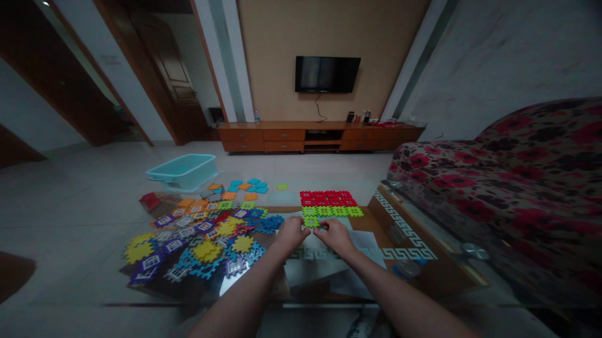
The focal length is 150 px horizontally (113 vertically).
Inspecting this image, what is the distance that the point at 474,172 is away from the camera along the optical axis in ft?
2.804

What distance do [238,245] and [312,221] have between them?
24.3 centimetres

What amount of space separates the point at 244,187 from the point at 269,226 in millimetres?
292

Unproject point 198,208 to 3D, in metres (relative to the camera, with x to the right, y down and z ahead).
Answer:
(-0.369, 0.206, 0.564)

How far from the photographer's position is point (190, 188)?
0.669 m

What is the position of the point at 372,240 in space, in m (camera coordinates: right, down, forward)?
(0.402, 0.484, 0.737)

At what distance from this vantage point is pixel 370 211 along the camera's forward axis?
3.060ft

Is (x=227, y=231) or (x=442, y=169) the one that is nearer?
(x=227, y=231)

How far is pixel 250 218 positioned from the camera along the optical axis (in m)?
0.509

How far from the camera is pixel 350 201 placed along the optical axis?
59.2 cm

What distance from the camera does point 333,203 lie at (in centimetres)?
58.6

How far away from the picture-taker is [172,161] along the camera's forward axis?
67.9cm

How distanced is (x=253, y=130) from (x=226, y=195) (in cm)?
137.6

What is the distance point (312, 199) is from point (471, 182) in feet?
2.925

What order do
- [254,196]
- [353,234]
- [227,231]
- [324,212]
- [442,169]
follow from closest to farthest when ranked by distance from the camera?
[227,231]
[324,212]
[254,196]
[353,234]
[442,169]

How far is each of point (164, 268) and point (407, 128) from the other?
2516 millimetres

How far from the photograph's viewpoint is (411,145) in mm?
1052

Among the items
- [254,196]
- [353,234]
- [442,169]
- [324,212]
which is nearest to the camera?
[324,212]

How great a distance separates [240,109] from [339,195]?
1.931 m

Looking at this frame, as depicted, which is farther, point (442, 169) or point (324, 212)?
point (442, 169)

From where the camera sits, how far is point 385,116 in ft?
6.972

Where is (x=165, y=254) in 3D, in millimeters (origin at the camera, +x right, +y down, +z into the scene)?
(-354, 315, 402)
